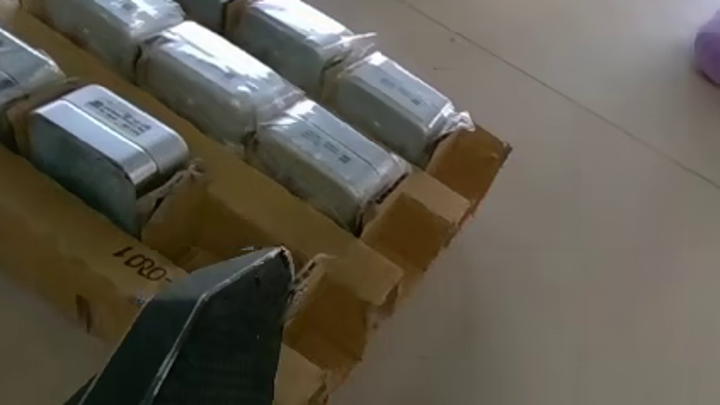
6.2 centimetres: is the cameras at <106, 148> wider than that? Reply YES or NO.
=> NO
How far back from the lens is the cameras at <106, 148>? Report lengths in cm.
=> The depth of the cameras at <106, 148> is 19.7 centimetres.
